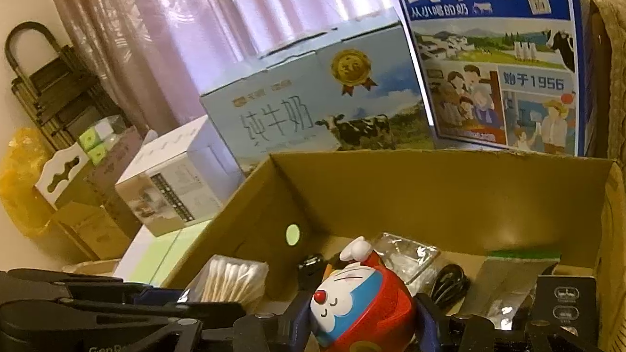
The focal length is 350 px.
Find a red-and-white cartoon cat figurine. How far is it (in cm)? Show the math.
Position in the image: (361, 314)
Opposite edges: (314, 334), (410, 295)
Size in the image = sqrt((410 - 314)**2 + (334 - 295)**2) = 104 px
Actual size ~ 3.7 cm
Distance from the camera = focal length * actual size / size in the image = 350 * 3.7 / 104 = 12.5 cm
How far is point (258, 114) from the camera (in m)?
0.43
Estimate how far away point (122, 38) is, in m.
1.25
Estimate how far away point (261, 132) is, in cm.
44.6
